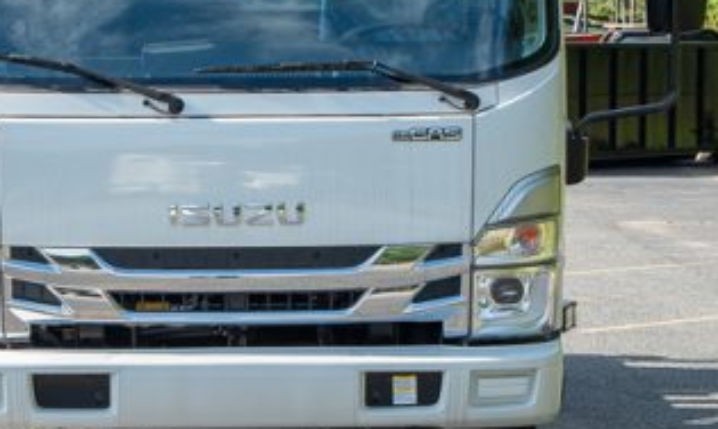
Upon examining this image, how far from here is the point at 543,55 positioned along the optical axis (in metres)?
6.64

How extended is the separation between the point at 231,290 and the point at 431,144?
30.0 inches

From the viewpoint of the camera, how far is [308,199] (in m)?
6.35

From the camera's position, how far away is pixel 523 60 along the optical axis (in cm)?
661

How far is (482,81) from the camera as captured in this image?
258 inches

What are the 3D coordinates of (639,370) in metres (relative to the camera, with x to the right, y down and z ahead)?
(1.44, 0.80, 10.87)

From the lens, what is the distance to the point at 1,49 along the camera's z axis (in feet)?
21.3

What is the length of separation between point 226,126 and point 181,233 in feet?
1.17

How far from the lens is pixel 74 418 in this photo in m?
6.31

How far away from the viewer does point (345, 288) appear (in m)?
6.37

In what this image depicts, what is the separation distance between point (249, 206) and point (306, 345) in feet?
1.52

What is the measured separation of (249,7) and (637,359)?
5.16 meters

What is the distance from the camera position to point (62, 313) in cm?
635

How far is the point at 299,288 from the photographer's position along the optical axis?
6344mm

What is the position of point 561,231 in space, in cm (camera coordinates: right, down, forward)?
(65, 5, 672)

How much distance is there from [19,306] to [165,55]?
911 millimetres

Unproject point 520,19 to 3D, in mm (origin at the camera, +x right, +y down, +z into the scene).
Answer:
(515, -622, 6672)

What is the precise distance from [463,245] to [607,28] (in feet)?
87.5
